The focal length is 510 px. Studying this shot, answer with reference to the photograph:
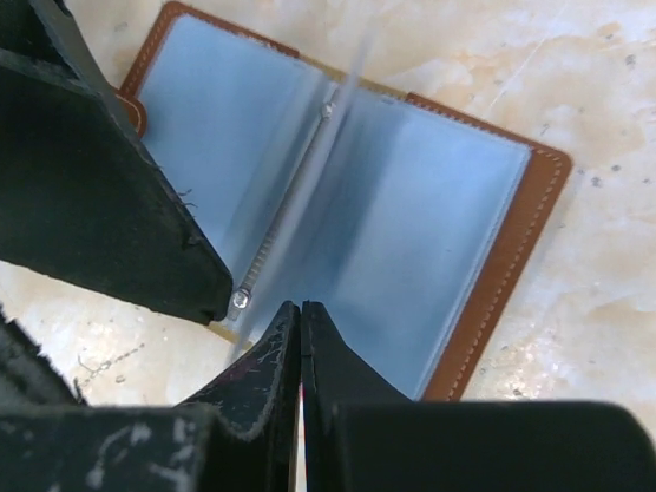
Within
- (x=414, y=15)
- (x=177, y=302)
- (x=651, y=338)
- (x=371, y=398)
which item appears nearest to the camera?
(x=371, y=398)

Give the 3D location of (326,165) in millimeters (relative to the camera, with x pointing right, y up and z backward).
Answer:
(-1, 28, -179)

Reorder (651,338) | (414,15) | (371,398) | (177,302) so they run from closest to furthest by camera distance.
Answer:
(371,398), (177,302), (651,338), (414,15)

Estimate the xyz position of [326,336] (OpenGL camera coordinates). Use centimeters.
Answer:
(0.0, -2.0, -11.3)

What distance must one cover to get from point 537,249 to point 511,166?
0.095ft

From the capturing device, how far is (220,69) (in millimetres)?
181

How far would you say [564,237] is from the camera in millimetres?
169

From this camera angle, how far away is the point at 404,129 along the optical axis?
0.175 meters

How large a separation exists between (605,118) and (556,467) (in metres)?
0.169

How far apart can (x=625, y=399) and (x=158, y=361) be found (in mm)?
158

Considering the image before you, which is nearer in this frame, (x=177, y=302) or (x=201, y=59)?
(x=177, y=302)

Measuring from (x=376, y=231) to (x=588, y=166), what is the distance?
73 millimetres

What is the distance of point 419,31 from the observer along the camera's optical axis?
18.2cm

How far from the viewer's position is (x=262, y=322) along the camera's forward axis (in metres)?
0.180

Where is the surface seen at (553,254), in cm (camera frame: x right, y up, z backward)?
(7.4, -0.3, -16.9)

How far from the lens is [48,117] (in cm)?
10.6

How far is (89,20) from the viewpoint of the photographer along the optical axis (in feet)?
0.665

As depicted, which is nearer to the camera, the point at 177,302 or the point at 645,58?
the point at 177,302

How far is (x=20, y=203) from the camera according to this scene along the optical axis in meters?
0.113

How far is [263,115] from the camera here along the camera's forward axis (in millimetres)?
178

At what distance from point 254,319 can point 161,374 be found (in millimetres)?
41

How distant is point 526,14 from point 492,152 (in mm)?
53

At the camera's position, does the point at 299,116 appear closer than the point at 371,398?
No
